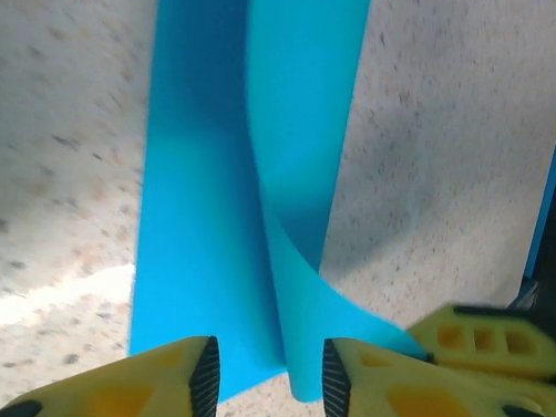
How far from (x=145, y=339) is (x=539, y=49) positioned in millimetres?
394

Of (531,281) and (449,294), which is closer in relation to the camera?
(449,294)

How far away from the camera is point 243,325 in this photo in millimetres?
184

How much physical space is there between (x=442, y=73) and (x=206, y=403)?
0.770 feet

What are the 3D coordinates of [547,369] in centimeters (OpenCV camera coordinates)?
(9.1, 5.4, 14.7)

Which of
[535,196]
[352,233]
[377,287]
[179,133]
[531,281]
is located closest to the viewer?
[179,133]

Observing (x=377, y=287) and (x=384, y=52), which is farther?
(x=377, y=287)

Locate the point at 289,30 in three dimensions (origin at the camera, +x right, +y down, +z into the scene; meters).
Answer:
(0.004, -0.066, 0.157)

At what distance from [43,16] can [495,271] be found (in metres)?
0.466

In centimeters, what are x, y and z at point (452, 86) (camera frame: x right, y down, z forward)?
(10.8, -7.5, 26.8)

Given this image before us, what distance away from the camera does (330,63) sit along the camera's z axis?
0.178m

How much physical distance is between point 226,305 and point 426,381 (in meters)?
0.112

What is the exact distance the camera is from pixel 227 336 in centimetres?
17.9

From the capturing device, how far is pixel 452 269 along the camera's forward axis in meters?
0.356

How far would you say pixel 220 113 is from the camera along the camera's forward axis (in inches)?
5.71

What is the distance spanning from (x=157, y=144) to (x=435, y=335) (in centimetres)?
12.1

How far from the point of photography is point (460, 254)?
1.181 ft

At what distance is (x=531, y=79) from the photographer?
0.375m

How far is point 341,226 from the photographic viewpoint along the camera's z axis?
0.219 metres

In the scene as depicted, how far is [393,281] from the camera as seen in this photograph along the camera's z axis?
0.281 meters

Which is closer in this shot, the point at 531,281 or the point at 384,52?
the point at 384,52

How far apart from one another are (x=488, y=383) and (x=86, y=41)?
0.529ft

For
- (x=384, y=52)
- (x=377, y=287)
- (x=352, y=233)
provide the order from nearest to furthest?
(x=384, y=52) < (x=352, y=233) < (x=377, y=287)
